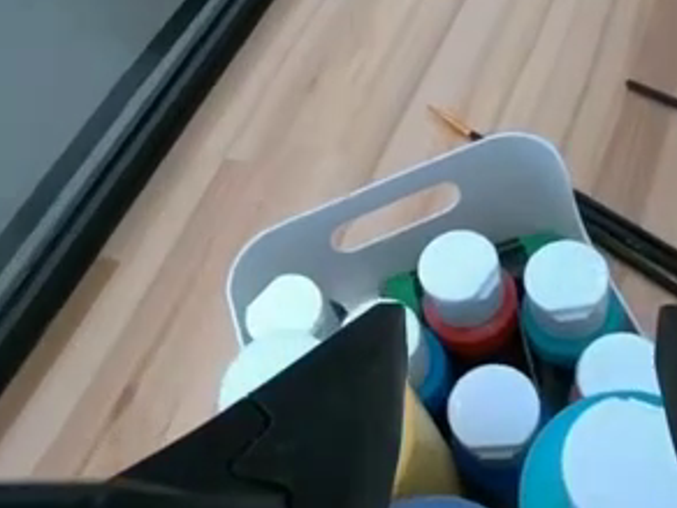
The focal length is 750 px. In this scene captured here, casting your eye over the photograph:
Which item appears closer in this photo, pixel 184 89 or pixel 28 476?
pixel 28 476

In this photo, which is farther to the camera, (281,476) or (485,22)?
(485,22)

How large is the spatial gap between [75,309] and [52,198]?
141.8cm

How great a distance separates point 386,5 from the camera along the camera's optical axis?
47.8cm

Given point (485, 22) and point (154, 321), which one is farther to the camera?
point (485, 22)

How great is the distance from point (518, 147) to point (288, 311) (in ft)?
0.366

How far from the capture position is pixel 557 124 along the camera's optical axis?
0.388 meters

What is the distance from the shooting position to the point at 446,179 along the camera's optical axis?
0.993 feet

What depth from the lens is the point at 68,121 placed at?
6.160 ft

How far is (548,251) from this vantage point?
0.235 m

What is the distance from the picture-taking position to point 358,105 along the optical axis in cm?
43.9

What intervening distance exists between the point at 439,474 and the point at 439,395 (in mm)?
38

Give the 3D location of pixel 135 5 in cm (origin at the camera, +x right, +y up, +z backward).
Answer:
(-52.4, 65.6, -205.8)

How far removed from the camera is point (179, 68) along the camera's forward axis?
471 mm

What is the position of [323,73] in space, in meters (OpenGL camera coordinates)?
(-0.008, 0.111, -0.461)

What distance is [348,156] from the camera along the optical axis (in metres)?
0.420

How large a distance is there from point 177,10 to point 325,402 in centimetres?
206.7

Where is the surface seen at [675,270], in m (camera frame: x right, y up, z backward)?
(0.153, -0.008, -0.322)

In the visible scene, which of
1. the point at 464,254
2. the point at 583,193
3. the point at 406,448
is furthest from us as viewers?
the point at 583,193

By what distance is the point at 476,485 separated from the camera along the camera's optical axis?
0.737 ft

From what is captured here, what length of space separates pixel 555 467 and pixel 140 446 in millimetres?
246

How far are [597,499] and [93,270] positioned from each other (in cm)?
34.7

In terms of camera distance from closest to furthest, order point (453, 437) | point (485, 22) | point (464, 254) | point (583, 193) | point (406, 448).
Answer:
1. point (406, 448)
2. point (453, 437)
3. point (464, 254)
4. point (583, 193)
5. point (485, 22)
